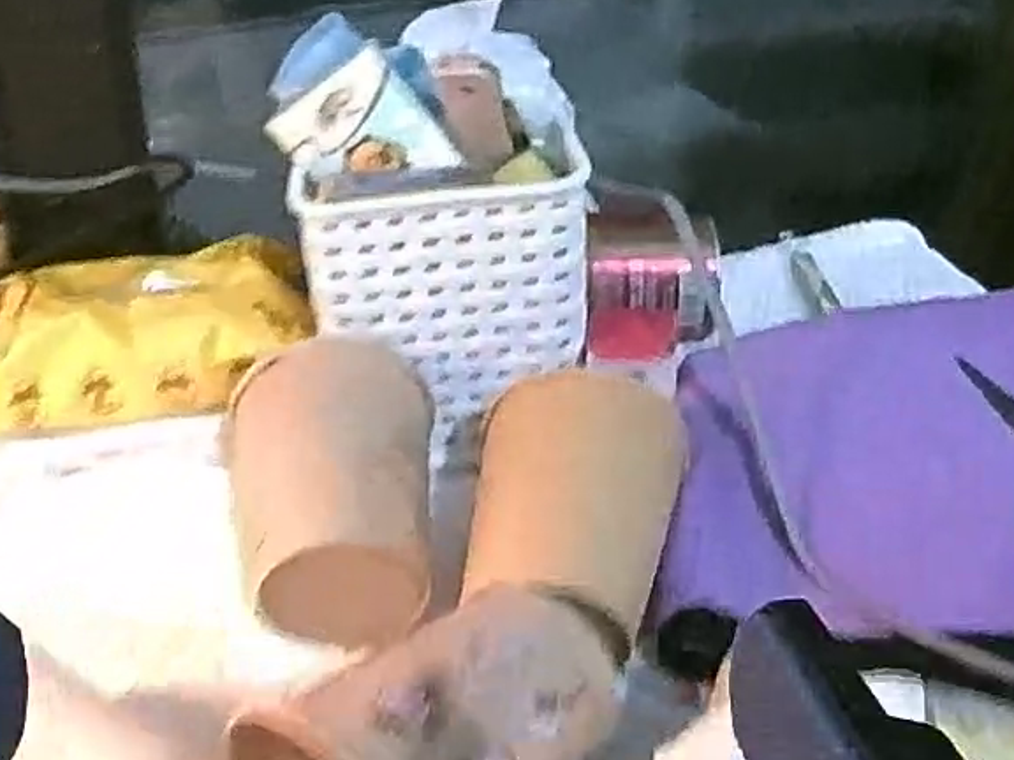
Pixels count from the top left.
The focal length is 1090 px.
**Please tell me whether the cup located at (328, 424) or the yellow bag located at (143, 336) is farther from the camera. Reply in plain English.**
For the cup located at (328, 424) versus the yellow bag located at (143, 336), the deeper object is the yellow bag.

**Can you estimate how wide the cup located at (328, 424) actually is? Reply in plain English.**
The estimated width of the cup located at (328, 424) is 6 centimeters.

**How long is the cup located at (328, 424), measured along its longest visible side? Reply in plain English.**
In real life, the cup located at (328, 424) is about 10 centimeters long.

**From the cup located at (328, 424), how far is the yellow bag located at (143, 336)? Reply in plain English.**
As the crow flies, the cup located at (328, 424) to the yellow bag located at (143, 336) is 9 centimeters.

